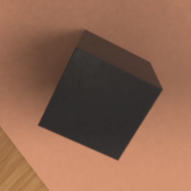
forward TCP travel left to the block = 2.2 centimetres
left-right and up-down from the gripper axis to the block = left by 0.4 centimetres and up by 1.0 centimetres
